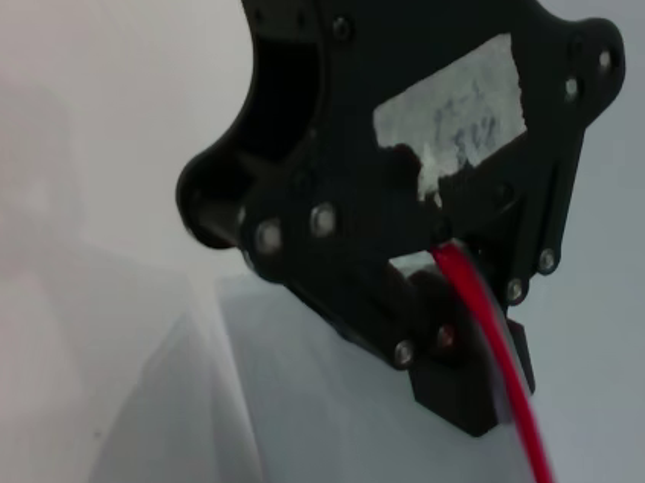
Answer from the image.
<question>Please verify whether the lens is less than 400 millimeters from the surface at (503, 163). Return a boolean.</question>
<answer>True</answer>
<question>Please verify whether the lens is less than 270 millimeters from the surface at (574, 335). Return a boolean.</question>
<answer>False</answer>
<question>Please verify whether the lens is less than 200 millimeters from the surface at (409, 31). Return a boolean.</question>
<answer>True</answer>
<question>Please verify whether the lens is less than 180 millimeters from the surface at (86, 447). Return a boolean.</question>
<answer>False</answer>
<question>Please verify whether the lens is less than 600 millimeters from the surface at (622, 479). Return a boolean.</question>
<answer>True</answer>
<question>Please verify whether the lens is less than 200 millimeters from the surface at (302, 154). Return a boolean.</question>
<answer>True</answer>
